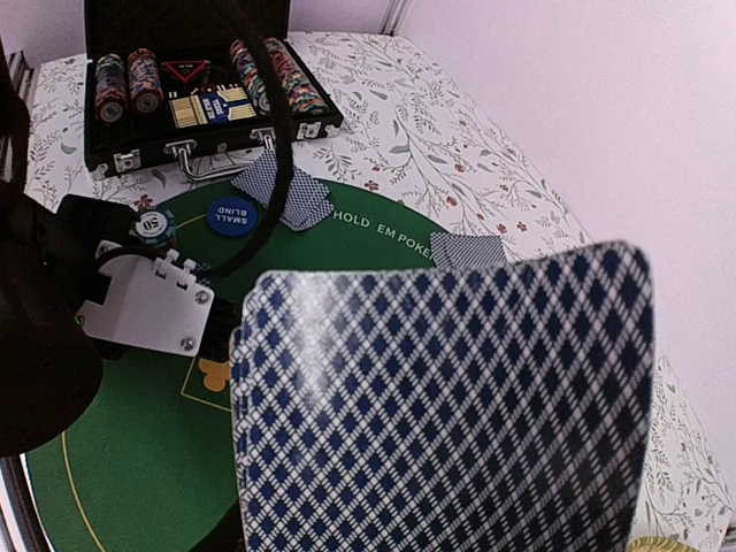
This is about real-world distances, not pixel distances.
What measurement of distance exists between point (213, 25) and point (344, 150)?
0.260 meters

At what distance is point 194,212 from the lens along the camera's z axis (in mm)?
344

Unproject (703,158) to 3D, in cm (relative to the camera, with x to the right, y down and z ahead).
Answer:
(43.3, -15.0, 36.4)

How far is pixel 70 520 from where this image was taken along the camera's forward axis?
17.8 centimetres

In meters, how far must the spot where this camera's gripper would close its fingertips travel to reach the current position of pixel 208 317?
0.130

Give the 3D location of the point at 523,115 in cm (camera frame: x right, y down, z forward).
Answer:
(25.8, -26.5, 58.6)

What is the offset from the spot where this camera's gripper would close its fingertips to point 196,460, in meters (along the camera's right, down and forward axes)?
(-0.125, 0.080, 0.144)

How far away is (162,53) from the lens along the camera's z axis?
1.371ft

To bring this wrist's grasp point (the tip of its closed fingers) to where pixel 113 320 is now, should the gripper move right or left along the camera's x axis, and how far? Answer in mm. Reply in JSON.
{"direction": "left", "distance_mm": 140}

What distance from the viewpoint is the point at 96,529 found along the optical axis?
18.3cm

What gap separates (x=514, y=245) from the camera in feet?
1.541

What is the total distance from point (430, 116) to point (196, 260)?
422 millimetres

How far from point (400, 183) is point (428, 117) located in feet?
0.584

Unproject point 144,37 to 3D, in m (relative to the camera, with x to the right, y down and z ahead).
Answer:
(-0.296, -0.310, 0.388)

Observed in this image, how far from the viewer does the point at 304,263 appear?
0.355 metres

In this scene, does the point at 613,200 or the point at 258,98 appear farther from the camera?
the point at 613,200

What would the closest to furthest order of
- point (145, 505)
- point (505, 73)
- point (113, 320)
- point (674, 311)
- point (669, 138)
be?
point (113, 320), point (145, 505), point (669, 138), point (674, 311), point (505, 73)

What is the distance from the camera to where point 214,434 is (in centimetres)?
25.2

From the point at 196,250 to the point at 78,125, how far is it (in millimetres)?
246

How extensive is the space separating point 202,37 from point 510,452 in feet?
1.873

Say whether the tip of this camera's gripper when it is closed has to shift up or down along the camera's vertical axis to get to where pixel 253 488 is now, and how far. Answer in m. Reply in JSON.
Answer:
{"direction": "up", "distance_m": 0.018}

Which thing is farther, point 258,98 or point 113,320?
point 258,98

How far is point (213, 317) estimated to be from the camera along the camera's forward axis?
19.0 centimetres

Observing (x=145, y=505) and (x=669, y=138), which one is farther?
(x=669, y=138)

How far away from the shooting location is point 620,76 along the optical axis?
426 mm

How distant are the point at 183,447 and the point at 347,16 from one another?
79.5cm

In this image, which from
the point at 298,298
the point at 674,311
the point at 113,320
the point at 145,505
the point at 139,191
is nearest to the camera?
the point at 298,298
